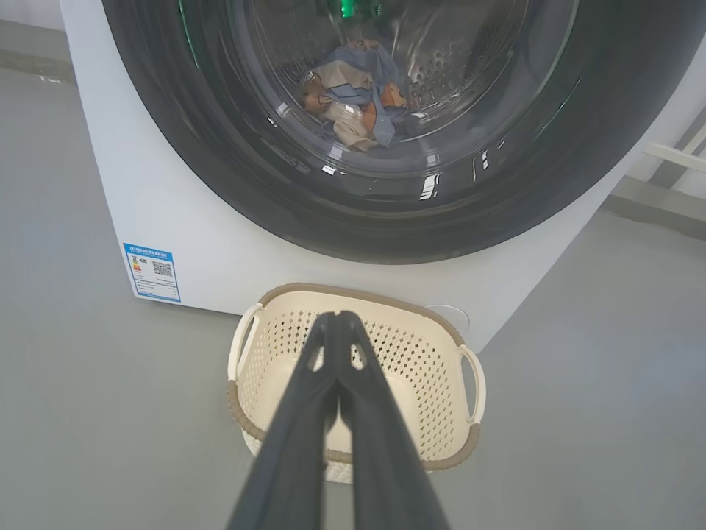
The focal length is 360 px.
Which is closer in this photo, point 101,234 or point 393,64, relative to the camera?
point 393,64

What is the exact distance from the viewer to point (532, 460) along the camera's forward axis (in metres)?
0.500

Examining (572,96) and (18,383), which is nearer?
(572,96)

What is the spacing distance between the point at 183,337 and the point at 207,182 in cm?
27.2

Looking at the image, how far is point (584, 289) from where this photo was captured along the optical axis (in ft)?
2.759

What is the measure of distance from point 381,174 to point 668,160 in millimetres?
1418

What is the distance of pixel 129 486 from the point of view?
379mm

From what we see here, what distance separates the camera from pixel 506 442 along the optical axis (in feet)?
1.682

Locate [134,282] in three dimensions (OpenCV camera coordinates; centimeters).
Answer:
(-31.5, 2.6, 50.5)

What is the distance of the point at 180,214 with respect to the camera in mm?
421

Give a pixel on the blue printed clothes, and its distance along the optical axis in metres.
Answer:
(356, 99), 0.396 metres

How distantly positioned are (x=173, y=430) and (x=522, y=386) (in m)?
0.524

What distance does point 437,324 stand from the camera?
48.7 cm

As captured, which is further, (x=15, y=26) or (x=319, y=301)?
(x=15, y=26)

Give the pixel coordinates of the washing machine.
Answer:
(173, 220)

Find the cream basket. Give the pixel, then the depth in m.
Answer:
[451,412], 0.442 m

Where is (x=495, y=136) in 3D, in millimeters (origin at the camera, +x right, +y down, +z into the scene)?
(142, -127, 352)

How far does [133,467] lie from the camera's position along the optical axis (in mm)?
392

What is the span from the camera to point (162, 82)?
11.69 inches

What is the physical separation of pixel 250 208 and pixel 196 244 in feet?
0.412
